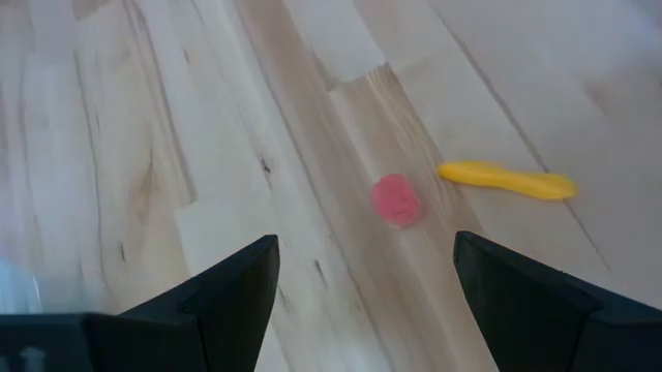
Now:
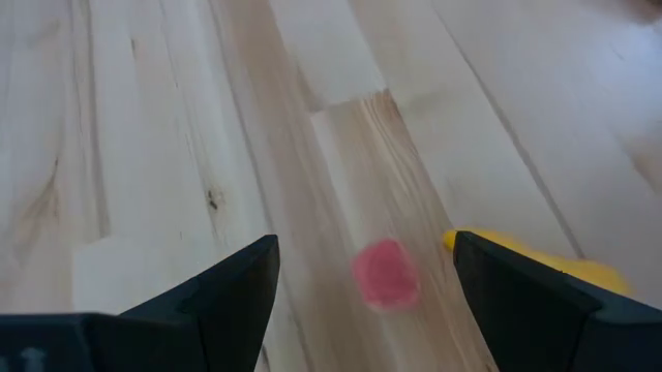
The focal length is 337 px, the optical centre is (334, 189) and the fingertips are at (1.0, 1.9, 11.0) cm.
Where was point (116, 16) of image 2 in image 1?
[169, 34]
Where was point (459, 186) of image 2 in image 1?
[449, 131]
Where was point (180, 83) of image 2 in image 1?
[226, 80]
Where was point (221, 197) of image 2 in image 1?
[272, 163]
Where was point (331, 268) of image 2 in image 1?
[356, 201]
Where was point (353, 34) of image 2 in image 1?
[355, 22]
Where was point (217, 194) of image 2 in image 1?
[269, 161]
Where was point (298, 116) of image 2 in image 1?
[320, 94]
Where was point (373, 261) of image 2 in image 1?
[386, 192]
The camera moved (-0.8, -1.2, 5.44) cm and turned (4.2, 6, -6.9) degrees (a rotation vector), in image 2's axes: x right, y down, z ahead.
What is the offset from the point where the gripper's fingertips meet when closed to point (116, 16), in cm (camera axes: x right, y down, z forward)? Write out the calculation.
Same point in image 1: (169, 34)
Lens distortion: small
Corrected for the turn = (169, 34) rotated by (-4.2, -6, 6.9) degrees = (149, 34)
Parallax in x = 149 - 116 = 33 px
Pixels from centre = 149 - 334 = -185 px
Depth = (focal length × move right - pixels from centre × move ahead) / parallax = (337 × (-0.8) - (-185) × 5.44) / 33 = (-269.6 - (-1006.4)) / 33 = 736.8 / 33 = 22.3 cm
Right of the camera ≈ -14.6 cm
Down from the camera ≈ -11.7 cm
Offset = (right, down, depth) - fingertips = (-14.6, -11.7, 22.3) - (1.0, 1.9, 11.0) = (-15.6, -13.6, 11.3) cm
Between the fingers? no
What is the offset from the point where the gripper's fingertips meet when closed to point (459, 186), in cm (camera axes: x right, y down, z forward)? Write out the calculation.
Same point in image 1: (449, 131)
Lens distortion: small
Corrected for the turn = (449, 131) rotated by (-4.2, -6, 6.9) degrees = (414, 169)
Parallax in x = 414 - 459 = -45 px
Pixels from centre = 414 - 334 = 80 px
Depth = (focal length × move right - pixels from centre × move ahead) / parallax = (337 × (-0.8) - 80 × 5.44) / (-45) = (-269.6 - 435.2) / (-45) = -704.8 / (-45) = 15.7 cm
Right of the camera = (x - centre x) × depth / focal length = (459 - 334) × 15.7 / 337 = 5.8 cm
Down from the camera = (y - centre y) × depth / focal length = (186 - 189) × 15.7 / 337 = -0.1 cm
Offset = (right, down, depth) - fingertips = (5.8, -0.1, 15.7) - (1.0, 1.9, 11.0) = (4.8, -2.0, 4.7) cm
Between the fingers? no
